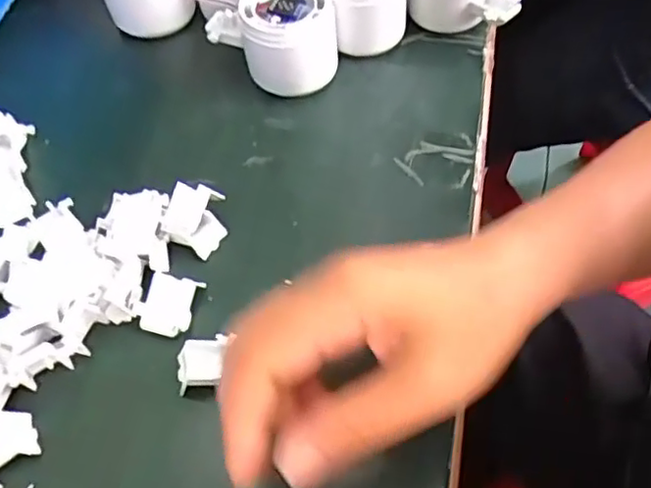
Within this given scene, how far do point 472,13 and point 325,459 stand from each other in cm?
32.7

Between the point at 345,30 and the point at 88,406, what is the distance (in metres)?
0.270

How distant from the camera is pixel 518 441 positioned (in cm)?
48.1

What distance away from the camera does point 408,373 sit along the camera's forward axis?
0.223m

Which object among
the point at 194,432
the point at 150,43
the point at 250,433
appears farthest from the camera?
the point at 150,43

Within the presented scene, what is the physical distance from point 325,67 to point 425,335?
236 mm

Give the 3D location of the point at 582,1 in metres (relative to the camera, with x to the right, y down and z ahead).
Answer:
(0.327, -0.306, 0.778)

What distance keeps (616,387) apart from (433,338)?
1.016ft

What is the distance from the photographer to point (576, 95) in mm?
727

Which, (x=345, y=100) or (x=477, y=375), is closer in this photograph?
(x=477, y=375)

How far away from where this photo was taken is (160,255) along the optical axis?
347mm

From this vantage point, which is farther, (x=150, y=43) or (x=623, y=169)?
(x=150, y=43)

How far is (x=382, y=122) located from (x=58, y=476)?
0.264 metres

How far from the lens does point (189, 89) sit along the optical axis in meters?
0.448

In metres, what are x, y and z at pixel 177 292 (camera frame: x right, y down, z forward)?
(-0.075, 0.026, 0.334)

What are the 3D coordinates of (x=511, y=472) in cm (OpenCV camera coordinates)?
(15.1, 18.5, 48.5)

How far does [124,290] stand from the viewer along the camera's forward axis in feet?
1.078

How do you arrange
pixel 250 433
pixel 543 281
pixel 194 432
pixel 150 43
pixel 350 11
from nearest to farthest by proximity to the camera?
1. pixel 250 433
2. pixel 543 281
3. pixel 194 432
4. pixel 350 11
5. pixel 150 43

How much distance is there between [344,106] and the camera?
40.9 centimetres

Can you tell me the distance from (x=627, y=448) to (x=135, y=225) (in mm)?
387

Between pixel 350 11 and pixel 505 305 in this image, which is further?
pixel 350 11

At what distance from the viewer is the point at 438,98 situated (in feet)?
1.324

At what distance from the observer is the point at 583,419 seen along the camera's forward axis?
0.465 metres
